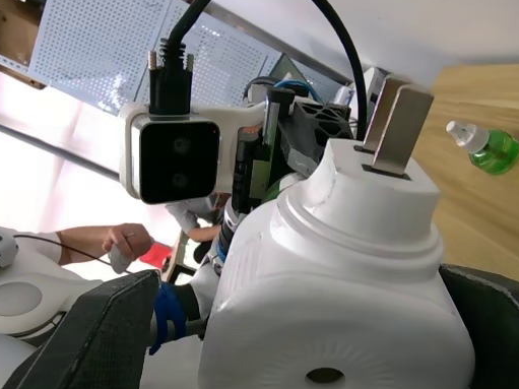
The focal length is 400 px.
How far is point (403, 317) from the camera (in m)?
0.07
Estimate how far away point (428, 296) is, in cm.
7.7
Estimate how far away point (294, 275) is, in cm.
7.4
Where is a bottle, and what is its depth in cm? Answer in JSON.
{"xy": [493, 149], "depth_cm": 42.2}
